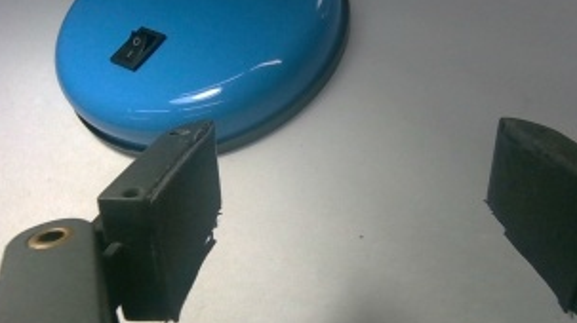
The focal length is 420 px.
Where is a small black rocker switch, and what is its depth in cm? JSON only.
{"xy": [136, 46], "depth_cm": 17.6}
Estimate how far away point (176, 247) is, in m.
0.075
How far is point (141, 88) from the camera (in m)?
0.166
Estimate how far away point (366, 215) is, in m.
0.148
